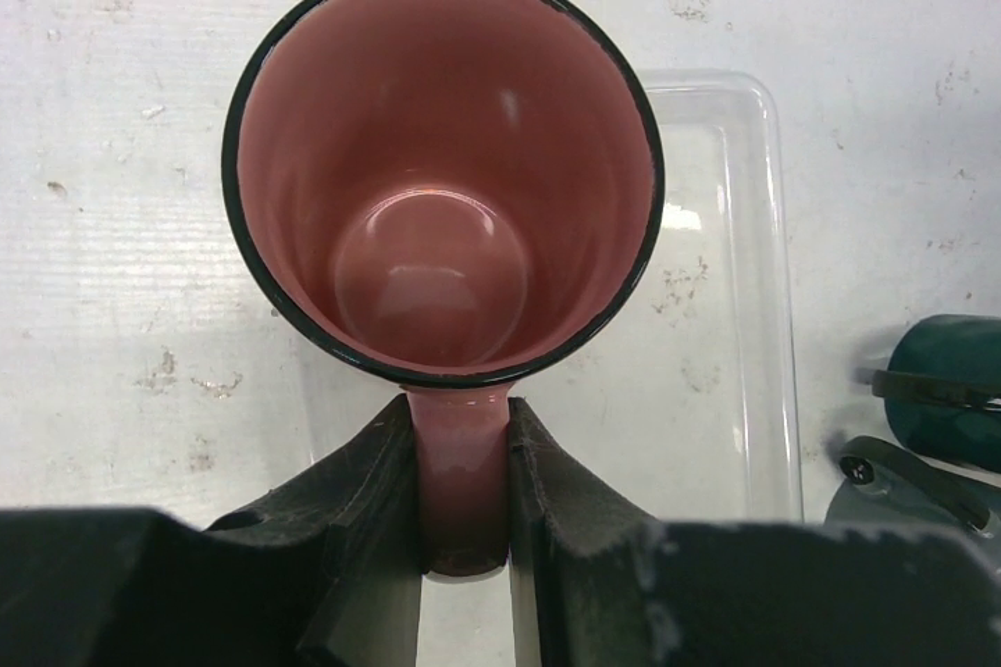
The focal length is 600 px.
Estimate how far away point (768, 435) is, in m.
0.329
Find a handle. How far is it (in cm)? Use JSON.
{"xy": [866, 452], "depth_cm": 31.1}
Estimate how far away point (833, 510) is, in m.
0.341
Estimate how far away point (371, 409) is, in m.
0.269
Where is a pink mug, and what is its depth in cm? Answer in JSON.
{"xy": [445, 153], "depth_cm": 15.9}
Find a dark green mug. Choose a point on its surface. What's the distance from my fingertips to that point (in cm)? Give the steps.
Where the fingertips would meet: at (463, 409), depth ≈ 14.9 cm
Dark green mug: at (976, 385), depth ≈ 29.6 cm
Ahead = object depth − fingertip depth = 29.6 − 14.9 = 14.7 cm
Right of the fingertips ≈ 25.0 cm
Down from the fingertips ≈ 0.5 cm
Distance = √(ahead² + right² + down²) = √(14.7² + 25.0² + 0.5²) = 29.0 cm
